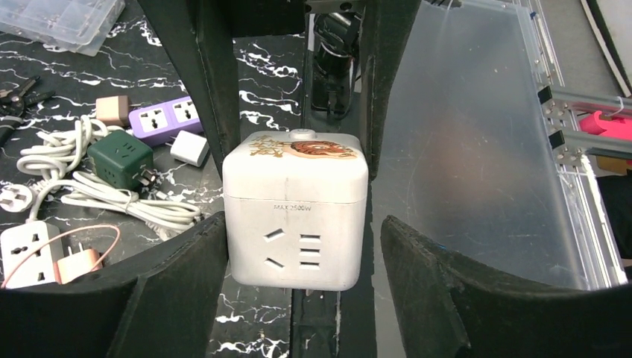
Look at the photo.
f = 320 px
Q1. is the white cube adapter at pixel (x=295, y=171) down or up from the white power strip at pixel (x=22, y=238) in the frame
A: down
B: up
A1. B

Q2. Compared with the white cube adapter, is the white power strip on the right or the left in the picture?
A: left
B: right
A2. A

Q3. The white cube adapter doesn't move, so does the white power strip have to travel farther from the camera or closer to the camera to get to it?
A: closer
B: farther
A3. A

